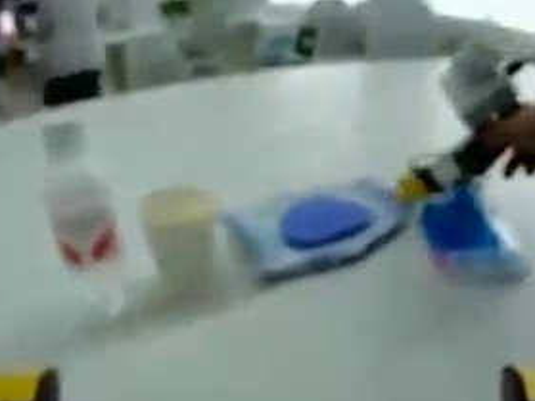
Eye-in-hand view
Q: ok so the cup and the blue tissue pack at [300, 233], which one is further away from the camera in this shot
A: The blue tissue pack is the farther one.
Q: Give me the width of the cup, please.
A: Best guess: 58 mm.
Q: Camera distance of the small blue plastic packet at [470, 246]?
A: Roughly 389 mm.
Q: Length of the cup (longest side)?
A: It measures roughly 99 mm.
